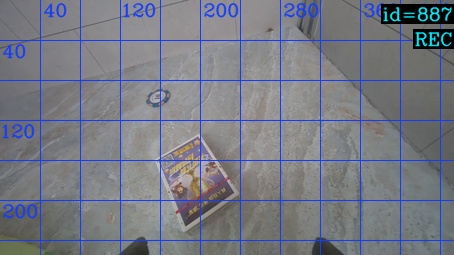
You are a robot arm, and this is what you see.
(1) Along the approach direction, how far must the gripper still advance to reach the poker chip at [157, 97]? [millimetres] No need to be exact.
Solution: 232 millimetres.
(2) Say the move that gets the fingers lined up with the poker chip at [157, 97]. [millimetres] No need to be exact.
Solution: Left: 127 millimetres; up: 30 millimetres.
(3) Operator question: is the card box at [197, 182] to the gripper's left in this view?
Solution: Yes.
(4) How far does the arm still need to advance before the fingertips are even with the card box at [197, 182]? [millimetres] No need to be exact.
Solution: 77 millimetres.
